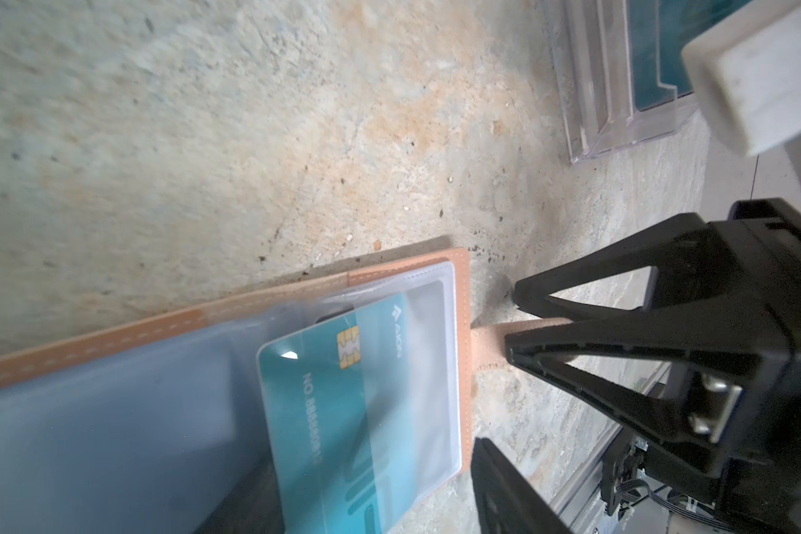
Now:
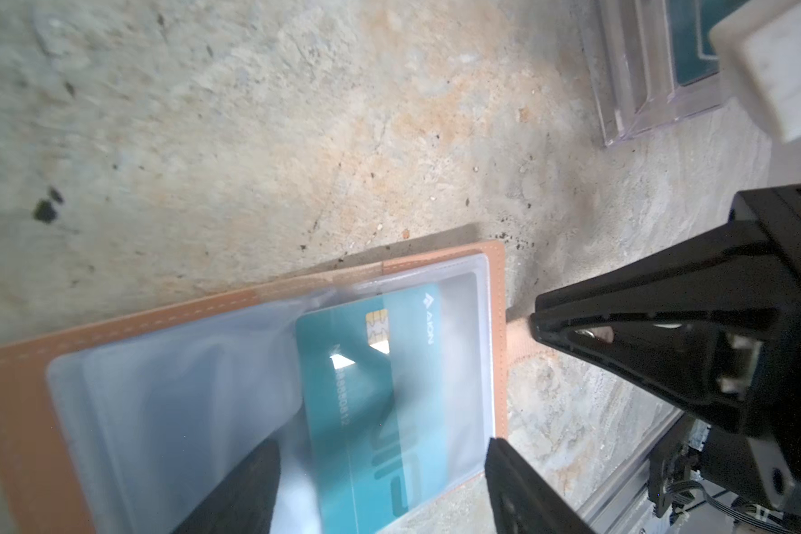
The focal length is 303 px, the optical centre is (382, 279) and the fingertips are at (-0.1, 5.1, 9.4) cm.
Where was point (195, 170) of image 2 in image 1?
[127, 166]
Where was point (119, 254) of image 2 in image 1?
[21, 266]
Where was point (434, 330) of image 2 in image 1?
[402, 343]
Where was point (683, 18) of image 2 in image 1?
[642, 45]
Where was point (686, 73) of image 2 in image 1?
[643, 99]
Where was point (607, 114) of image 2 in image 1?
[573, 132]
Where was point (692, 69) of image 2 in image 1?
[648, 96]
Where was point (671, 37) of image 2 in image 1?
[632, 63]
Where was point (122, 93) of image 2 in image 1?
[28, 64]
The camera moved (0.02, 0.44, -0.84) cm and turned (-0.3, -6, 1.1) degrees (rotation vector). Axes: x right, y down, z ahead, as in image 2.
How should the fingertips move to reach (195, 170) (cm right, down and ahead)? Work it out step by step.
In image 1: (127, 166)
Lens distortion: small
Corrected for the turn = (127, 166) rotated by (0.3, 6, -1.1) degrees = (175, 177)
Shift in x = 175 - 195 = -20 px
Pixels from centre = 175 - 382 = -207 px
Depth = (focal length * move right - pixels from centre * move ahead) / shift = (303 * 0.02 - (-207) * (-0.84)) / (-20) = (6.06 - 173.88) / (-20) = -167.82 / (-20) = 8.4 cm
Right of the camera: about -5.2 cm
Down from the camera: about -2.8 cm
From the fingertips = (right, down, depth) - fingertips = (-5.2, -2.8, 8.4) - (-0.1, 5.1, 9.4) = (-5.1, -7.9, -1.0) cm
Between the fingers? no
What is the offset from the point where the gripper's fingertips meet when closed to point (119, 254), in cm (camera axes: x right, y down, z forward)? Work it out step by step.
In image 1: (21, 266)
Lens distortion: small
Corrected for the turn = (21, 266) rotated by (0.3, 6, -1.1) degrees = (89, 272)
Shift in x = 89 - 119 = -30 px
Pixels from centre = 89 - 382 = -293 px
Depth = (focal length * move right - pixels from centre * move ahead) / shift = (303 * 0.02 - (-293) * (-0.84)) / (-30) = (6.06 - 246.12) / (-30) = -240.06 / (-30) = 8.0 cm
Right of the camera = (x - centre x) * depth / focal length = (119 - 382) * 8.0 / 303 = -6.9 cm
Down from the camera = (y - centre y) * depth / focal length = (254 - 279) * 8.0 / 303 = -0.7 cm
From the fingertips = (right, down, depth) - fingertips = (-6.9, -0.7, 8.0) - (-0.1, 5.1, 9.4) = (-6.8, -5.8, -1.4) cm
Between the fingers? no
